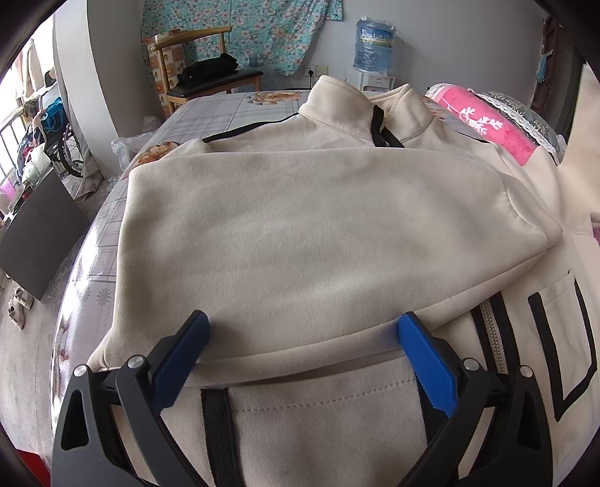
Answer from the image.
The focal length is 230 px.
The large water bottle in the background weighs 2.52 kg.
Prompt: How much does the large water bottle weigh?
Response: 2.52 kg

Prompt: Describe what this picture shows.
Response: A beige garment with black trim lies partly folded on a covered table in a room, with a two-fingered gripper with blue pads in front of it.

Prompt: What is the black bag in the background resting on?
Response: The black bag is resting on the seat of the wooden chair.

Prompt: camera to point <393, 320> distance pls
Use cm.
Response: 10.4

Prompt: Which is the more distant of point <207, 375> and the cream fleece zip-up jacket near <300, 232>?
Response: cream fleece zip-up jacket near <300, 232>

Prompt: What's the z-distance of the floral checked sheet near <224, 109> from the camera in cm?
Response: 31.8

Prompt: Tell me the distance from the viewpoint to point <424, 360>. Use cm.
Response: 7.5

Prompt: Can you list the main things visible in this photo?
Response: Beige jacket, covered table, chair, black bag, water bottle, floral curtain, pink fabric item, gripper fingers

